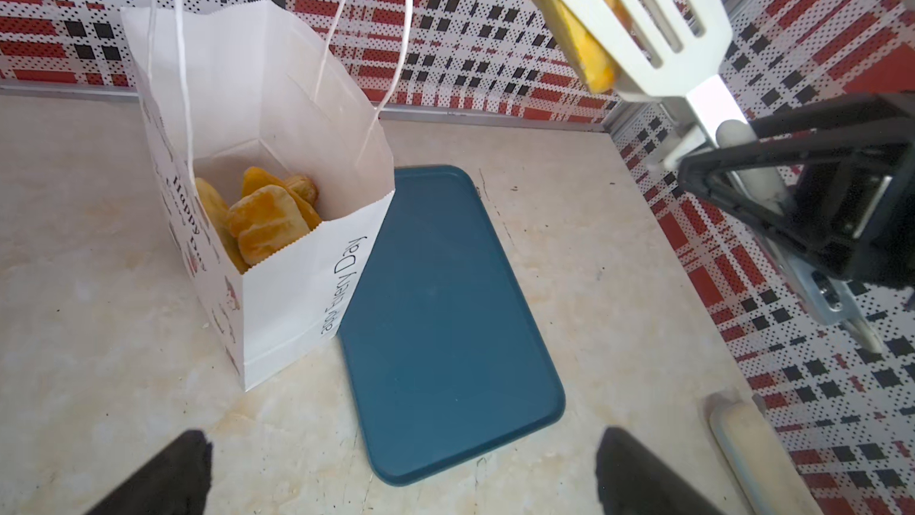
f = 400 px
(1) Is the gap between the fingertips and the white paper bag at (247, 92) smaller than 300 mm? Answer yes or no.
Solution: No
